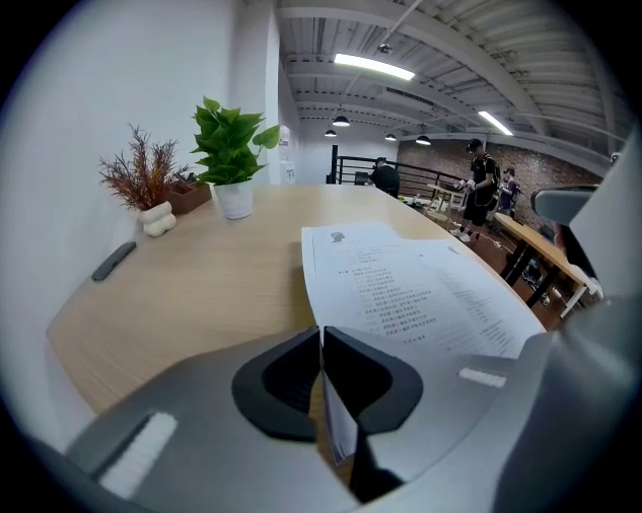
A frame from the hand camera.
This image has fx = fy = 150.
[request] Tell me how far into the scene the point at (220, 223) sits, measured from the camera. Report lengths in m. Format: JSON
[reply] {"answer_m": 0.36}
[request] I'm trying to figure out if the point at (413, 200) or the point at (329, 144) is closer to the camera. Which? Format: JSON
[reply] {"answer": "point at (413, 200)"}
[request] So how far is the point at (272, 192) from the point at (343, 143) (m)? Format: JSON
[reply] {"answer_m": 5.91}
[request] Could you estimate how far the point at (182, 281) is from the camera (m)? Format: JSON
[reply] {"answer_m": 0.19}
